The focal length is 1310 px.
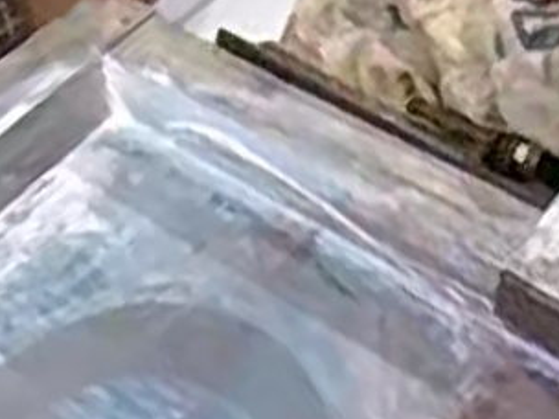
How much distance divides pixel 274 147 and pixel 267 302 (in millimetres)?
70

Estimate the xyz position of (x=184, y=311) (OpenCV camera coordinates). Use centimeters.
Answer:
(-4.1, 4.4, 57.1)

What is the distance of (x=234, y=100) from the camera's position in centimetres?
60.2

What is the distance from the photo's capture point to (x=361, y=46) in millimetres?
660

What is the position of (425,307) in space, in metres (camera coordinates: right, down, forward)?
(0.062, 0.042, 0.561)

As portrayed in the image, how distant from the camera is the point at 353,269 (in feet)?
1.884

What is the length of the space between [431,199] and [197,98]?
125 mm

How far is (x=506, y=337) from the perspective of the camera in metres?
0.548

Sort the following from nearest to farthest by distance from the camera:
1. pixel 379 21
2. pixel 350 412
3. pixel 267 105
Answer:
pixel 350 412
pixel 267 105
pixel 379 21

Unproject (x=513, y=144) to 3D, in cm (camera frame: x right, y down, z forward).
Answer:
(10.2, -2.8, 57.1)

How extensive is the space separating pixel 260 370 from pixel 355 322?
46 millimetres

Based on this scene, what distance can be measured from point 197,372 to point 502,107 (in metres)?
0.169

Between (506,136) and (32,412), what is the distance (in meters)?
0.231

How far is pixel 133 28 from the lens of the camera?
2.092ft

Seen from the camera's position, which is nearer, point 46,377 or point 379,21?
point 46,377

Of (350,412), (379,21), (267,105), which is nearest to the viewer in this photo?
(350,412)

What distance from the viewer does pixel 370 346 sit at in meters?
0.550

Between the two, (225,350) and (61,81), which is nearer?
(225,350)

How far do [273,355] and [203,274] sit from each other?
0.181 feet

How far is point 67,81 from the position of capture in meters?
0.616

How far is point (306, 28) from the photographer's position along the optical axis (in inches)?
27.79

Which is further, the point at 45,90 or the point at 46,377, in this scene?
the point at 45,90

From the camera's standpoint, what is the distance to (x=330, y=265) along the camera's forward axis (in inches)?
22.71
